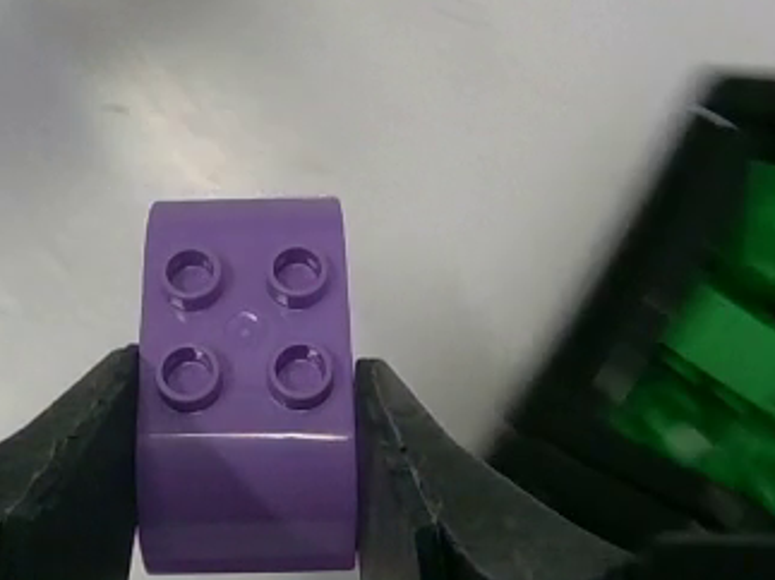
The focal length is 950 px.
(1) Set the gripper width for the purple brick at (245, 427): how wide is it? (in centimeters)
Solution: 2.9
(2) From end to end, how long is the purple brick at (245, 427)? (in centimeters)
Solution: 5.5
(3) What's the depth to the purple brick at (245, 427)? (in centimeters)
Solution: 12.7
